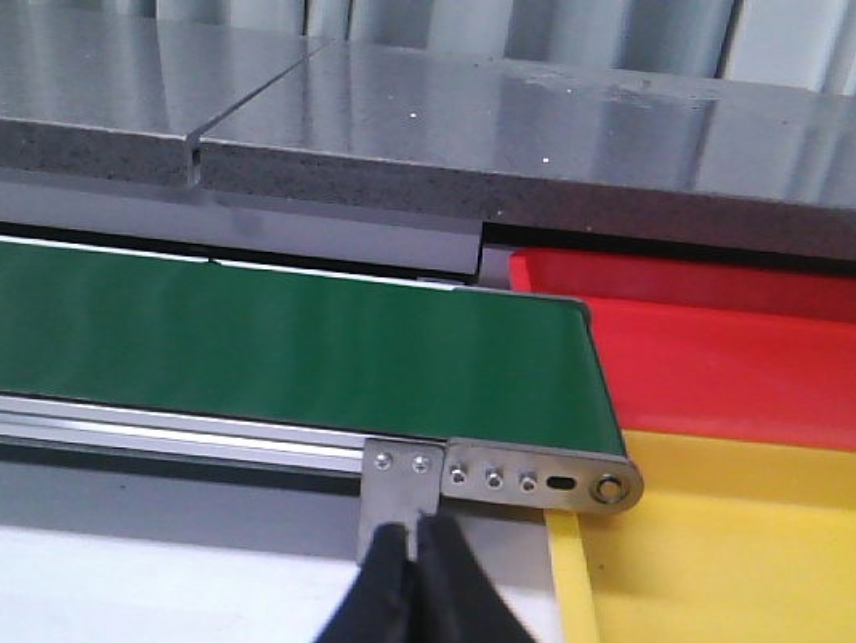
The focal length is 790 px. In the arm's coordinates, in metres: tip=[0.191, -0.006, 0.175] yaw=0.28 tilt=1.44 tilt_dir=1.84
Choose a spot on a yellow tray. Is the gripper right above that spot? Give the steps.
Yellow tray: pixel (765, 627)
Where the gripper would land: below the picture
Offset right in the picture: about 0.158 m
Offset up in the picture: about 0.161 m
Picture right, in the arm's axes = (cos(yaw), sin(yaw)) = (cos(0.28), sin(0.28)) = (0.961, 0.276)
Picture up, in the arm's axes = (-sin(yaw), cos(yaw)) = (-0.276, 0.961)
Move = offset right * picture right + offset up * picture up = 0.158 * (0.961, 0.276) + 0.161 * (-0.276, 0.961) = (0.107, 0.198) m
New position = tip + move = (0.191, -0.006) + (0.107, 0.198) = (0.298, 0.192) m
Length of the move = sqrt(0.107^2 + 0.198^2) = 0.225 m
Lined up (within 0.02 m)? 0.225 >= 0.02, so no
